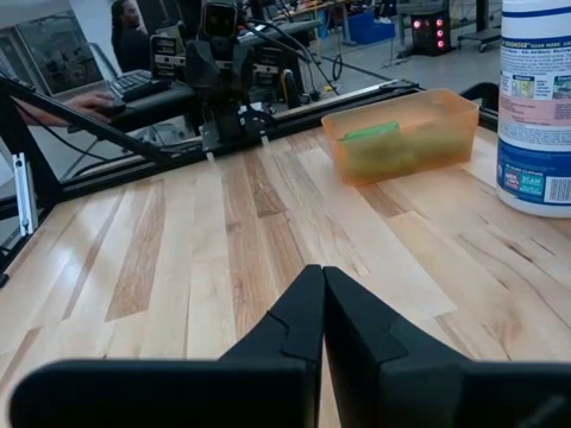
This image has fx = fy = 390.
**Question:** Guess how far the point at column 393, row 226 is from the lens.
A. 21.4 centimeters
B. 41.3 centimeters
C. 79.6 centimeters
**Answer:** B

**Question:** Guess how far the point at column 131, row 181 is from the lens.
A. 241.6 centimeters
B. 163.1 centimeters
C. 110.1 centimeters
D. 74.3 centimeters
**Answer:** D

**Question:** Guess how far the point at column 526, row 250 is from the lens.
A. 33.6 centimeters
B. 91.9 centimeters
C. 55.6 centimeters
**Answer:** A

